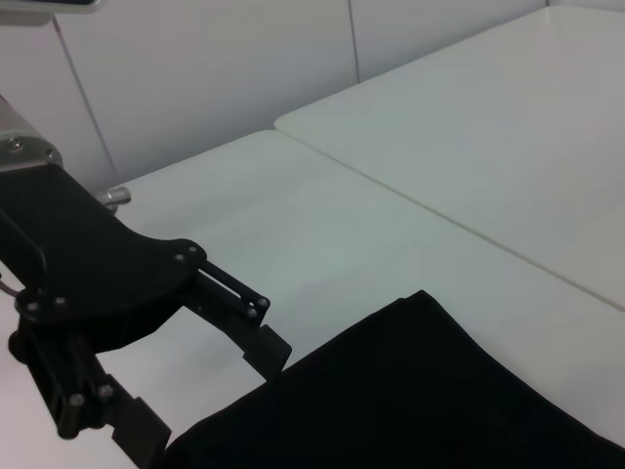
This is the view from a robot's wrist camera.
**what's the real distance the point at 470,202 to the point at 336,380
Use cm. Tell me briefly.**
Roughly 25.0cm in a straight line.

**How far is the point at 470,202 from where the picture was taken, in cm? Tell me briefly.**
58.0cm or so.

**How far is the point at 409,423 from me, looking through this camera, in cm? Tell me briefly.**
The point at 409,423 sits about 38.0cm away.

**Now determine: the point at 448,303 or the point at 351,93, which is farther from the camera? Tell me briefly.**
The point at 351,93 is deeper.

